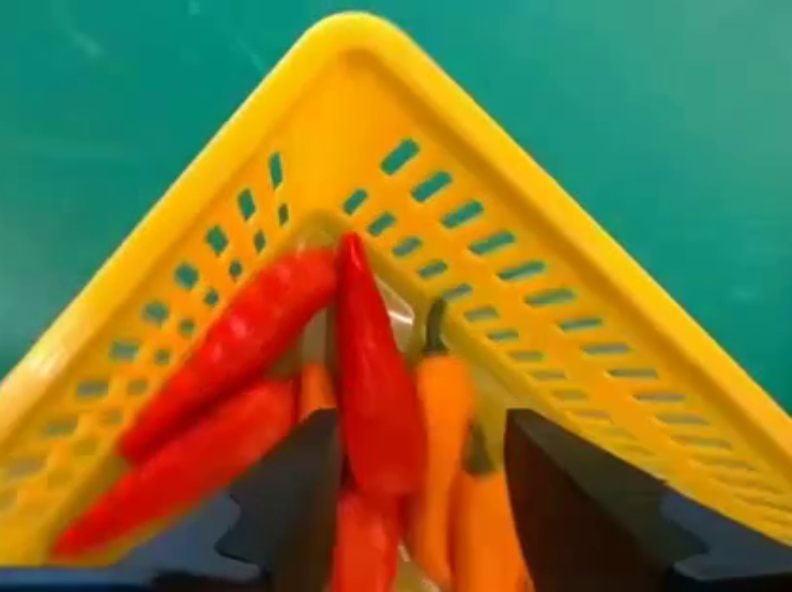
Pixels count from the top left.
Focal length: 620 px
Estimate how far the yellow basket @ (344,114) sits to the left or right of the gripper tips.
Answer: Left: 1.6 cm.
